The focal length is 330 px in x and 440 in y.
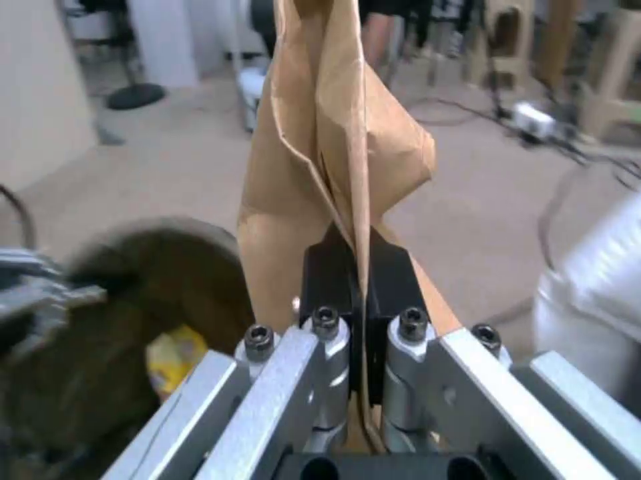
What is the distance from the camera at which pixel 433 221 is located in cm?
116.1

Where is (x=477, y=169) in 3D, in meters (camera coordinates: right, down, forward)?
(0.666, -0.223, 1.389)

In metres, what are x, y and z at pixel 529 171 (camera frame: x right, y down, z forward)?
(0.870, -0.210, 1.356)

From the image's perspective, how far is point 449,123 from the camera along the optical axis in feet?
5.69

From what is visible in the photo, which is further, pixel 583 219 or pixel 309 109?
pixel 583 219

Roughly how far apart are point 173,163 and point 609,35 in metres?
1.96

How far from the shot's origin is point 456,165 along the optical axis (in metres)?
1.43

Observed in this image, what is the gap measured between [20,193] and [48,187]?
105 millimetres

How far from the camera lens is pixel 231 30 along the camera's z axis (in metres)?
2.48

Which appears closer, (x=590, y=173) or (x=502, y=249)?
(x=502, y=249)

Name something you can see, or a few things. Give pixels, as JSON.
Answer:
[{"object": "bag", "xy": [320, 147]}]

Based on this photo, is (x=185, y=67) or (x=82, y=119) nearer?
(x=82, y=119)

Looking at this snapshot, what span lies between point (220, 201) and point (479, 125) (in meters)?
1.34

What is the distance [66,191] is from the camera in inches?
55.35

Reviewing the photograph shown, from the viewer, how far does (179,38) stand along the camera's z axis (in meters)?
2.13

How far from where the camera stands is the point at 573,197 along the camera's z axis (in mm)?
1208

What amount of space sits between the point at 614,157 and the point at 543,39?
3.012ft

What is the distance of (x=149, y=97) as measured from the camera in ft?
6.92
